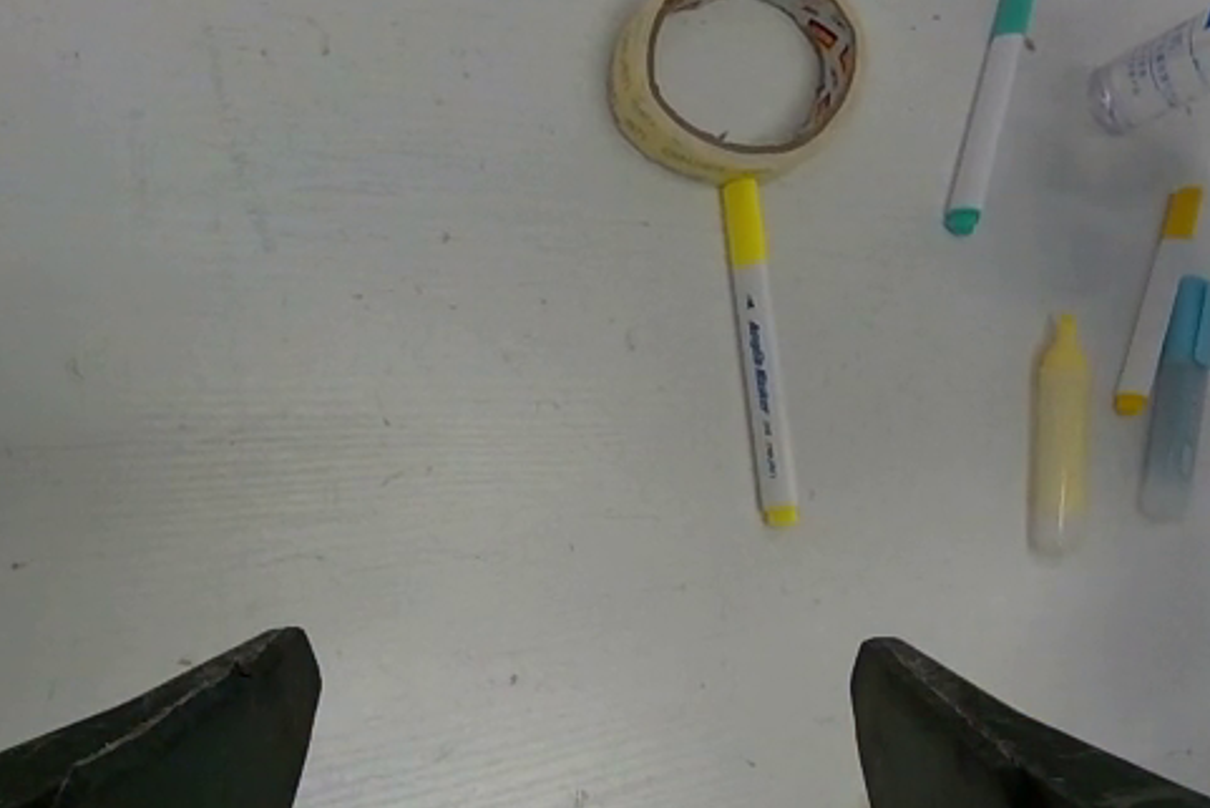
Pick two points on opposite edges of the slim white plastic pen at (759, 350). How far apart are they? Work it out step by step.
Actual size ≈ 12.2 cm
Endpoints: (739, 180), (781, 525)
Size in pixels = √((781 - 739)² + (525 - 180)²) = 348 px
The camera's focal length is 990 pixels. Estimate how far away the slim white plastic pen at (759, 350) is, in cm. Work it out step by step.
Depth = focal length × actual size / size in pixels = 990 × 12.2 / 348 = 34.7 cm
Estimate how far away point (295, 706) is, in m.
0.144
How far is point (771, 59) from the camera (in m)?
0.364
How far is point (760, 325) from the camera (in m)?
0.346
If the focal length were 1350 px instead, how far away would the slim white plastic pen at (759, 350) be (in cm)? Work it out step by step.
Depth = focal length × actual size / size in pixels = 1350 × 12.2 / 348 = 47.3 cm
